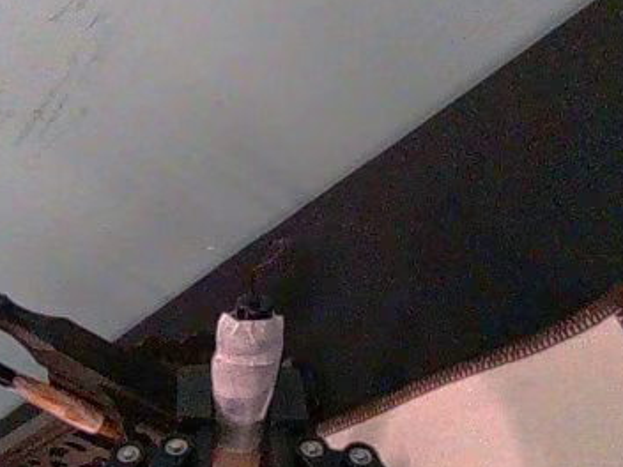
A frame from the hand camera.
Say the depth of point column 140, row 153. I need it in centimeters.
41.5 cm

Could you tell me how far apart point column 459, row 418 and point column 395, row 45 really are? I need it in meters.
0.185 m

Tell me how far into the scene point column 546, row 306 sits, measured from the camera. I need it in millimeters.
272 mm

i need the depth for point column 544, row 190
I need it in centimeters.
29.9 cm

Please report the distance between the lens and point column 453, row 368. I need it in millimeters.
285 mm

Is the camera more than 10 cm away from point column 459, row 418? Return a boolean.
True

